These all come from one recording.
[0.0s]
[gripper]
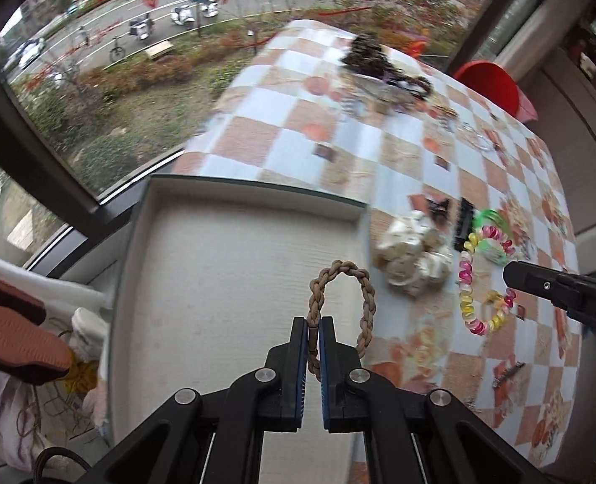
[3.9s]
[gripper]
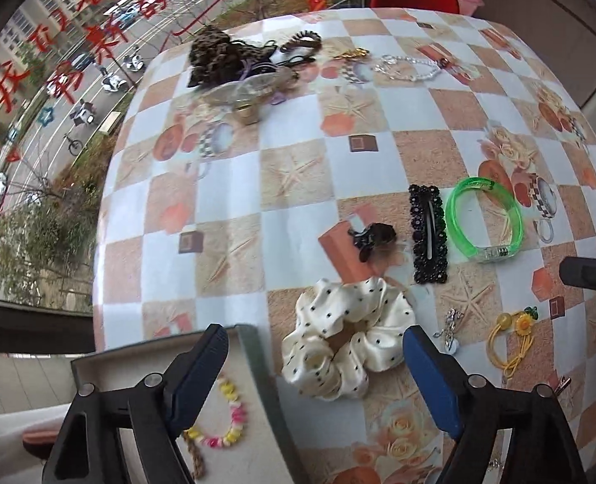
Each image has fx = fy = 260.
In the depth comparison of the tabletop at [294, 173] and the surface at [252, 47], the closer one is the tabletop at [294, 173].
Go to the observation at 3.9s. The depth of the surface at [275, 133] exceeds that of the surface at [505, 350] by 92 mm.
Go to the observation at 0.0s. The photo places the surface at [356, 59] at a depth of 343 mm.
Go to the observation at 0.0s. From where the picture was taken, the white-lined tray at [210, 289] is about 219 mm away.
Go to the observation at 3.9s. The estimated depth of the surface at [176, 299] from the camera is 206 mm.
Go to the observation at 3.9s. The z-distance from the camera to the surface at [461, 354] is 158 mm.
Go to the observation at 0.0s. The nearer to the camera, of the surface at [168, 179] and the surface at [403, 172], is the surface at [168, 179].
